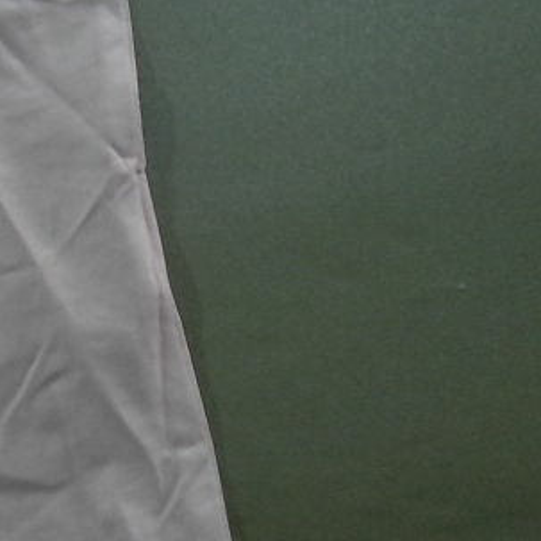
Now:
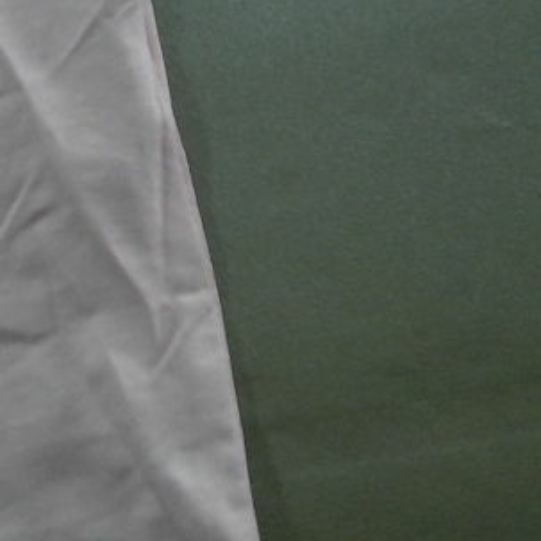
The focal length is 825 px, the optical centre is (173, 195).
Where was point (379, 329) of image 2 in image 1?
[354, 475]
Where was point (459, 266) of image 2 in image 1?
[423, 417]
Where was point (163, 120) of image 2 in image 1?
[160, 291]
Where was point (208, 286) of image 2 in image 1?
[203, 439]
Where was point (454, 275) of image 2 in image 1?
[418, 426]
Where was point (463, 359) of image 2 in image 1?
[428, 502]
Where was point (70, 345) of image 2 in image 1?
[85, 494]
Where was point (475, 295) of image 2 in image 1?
[437, 443]
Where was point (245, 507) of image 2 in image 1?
out of view
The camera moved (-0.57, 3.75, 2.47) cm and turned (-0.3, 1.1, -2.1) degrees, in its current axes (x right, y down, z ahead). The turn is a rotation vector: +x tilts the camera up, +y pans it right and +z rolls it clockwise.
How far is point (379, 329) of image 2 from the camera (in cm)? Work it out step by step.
Match in image 1: (354, 475)
Lens distortion: small
Without the rotation = (354, 475) rotated by (0.3, -1.1, 2.1) degrees = (327, 475)
Shift in y = 475 - 329 = 146 px
Pixels from centre = 475 - 195 = 280 px
Depth = (focal length * move down - pixels from centre * move ahead) / shift = (825 * 3.75 - 280 * 2.47) / 146 = (3093.75 - 691.6) / 146 = 2402.15 / 146 = 16.5 cm
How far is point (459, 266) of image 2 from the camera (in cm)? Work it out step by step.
Match in image 1: (423, 417)
Lens distortion: small
Without the rotation = (423, 417) rotated by (0.3, -1.1, 2.1) degrees = (397, 420)
Shift in y = 420 - 266 = 154 px
Pixels from centre = 420 - 195 = 225 px
Depth = (focal length * move down - pixels from centre * move ahead) / shift = (825 * 3.75 - 225 * 2.47) / 154 = (3093.75 - 555.75) / 154 = 2538 / 154 = 16.5 cm
